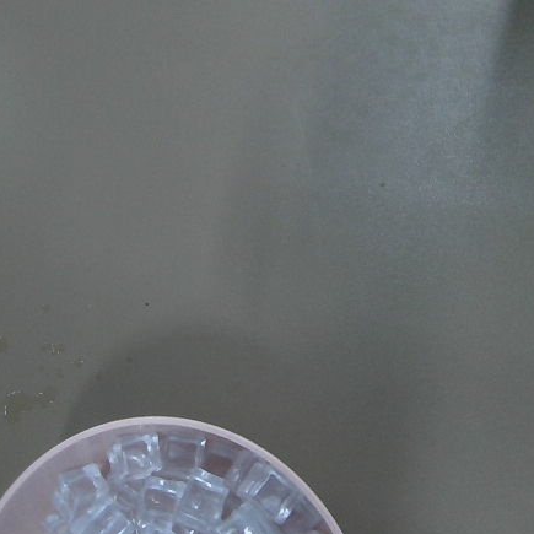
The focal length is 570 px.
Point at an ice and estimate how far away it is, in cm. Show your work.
Pixel: (265, 485)
Edge pixels: (247, 475), (291, 506)
Apparent size = sqrt((291 - 247)^2 + (506 - 475)^2) = 54 px
Actual size: about 2.7 cm
Distance = focal length * actual size / apparent size = 570 * 2.7 / 54 = 28.5 cm
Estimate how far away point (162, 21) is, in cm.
41.2
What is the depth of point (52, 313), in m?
0.397
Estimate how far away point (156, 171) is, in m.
0.397
